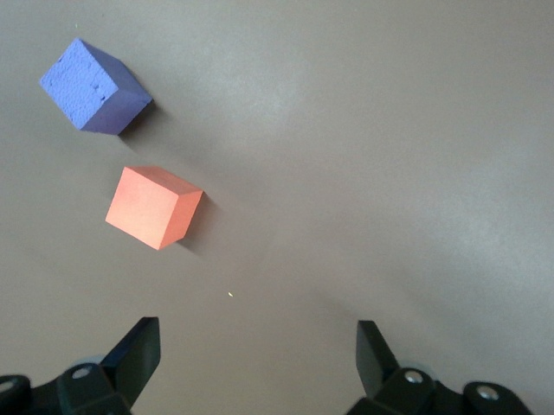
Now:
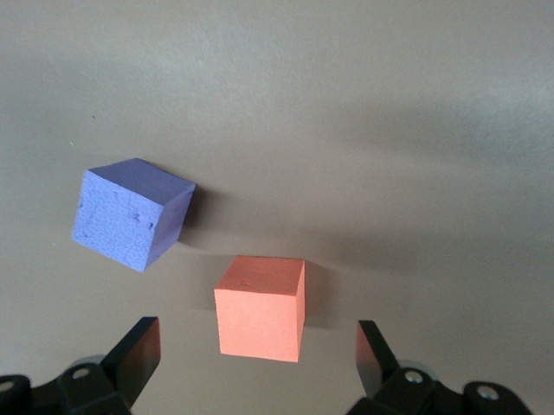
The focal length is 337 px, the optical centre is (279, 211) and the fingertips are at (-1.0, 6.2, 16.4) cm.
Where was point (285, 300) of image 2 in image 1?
[170, 195]
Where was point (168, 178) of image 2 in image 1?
[134, 82]
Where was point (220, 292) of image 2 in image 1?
[128, 170]
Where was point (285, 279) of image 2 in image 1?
[180, 188]
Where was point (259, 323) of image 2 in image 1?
[144, 206]
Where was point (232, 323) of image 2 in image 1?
[124, 199]
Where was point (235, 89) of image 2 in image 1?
[211, 46]
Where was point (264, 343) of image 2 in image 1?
[140, 224]
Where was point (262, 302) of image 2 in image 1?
[153, 190]
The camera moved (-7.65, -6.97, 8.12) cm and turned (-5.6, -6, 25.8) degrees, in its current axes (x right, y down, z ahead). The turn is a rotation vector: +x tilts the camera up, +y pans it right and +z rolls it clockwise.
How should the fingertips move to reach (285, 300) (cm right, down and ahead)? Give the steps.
Match in image 1: (170, 195)
Lens distortion: small
Corrected for the turn = (170, 195) rotated by (5.6, 6, -25.8) degrees = (203, 204)
Shift in y = 204 − 300 = -96 px
Pixels from centre = 204 − 211 = -7 px
Depth = (focal length × move down − pixels from centre × move ahead) ÷ shift = (337 × (-6.97) − (-7) × 8.12) ÷ (-96) = (-2348.89 − (-56.84)) ÷ (-96) = -2292.05 ÷ (-96) = 23.9 cm
Right of the camera = (x − centre x) × depth ÷ focal length = (285 − 279) × 23.9 ÷ 337 = 0.4 cm
Down from the camera = (y − centre y) × depth ÷ focal length = (300 − 211) × 23.9 ÷ 337 = 6.3 cm
From the fingertips = (right, down, depth) − fingertips = (0.4, 6.3, 23.9) − (-1.0, 6.2, 16.4) = (1.4, 0.1, 7.5) cm
Would the fingertips close on that exact spot? no
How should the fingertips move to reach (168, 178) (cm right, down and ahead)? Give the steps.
Match in image 1: (134, 82)
Lens distortion: small
Corrected for the turn = (134, 82) rotated by (5.6, 6, -25.8) degrees = (122, 119)
Shift in y = 119 − 178 = -59 px
Pixels from centre = 119 − 211 = -92 px
Depth = (focal length × move down − pixels from centre × move ahead) ÷ shift = (337 × (-6.97) − (-92) × 8.12) ÷ (-59) = (-2348.89 − (-747.04)) ÷ (-59) = -1601.85 ÷ (-59) = 27.1 cm
Right of the camera = (x − centre x) × depth ÷ focal length = (168 − 279) × 27.1 ÷ 337 = -8.9 cm
Down from the camera = (y − centre y) × depth ÷ focal length = (178 − 211) × 27.1 ÷ 337 = -2.7 cm
From the fingertips = (right, down, depth) − fingertips = (-8.9, -2.7, 27.1) − (-1.0, 6.2, 16.4) = (-7.9, -8.9, 10.7) cm
Would the fingertips close on that exact spot? no
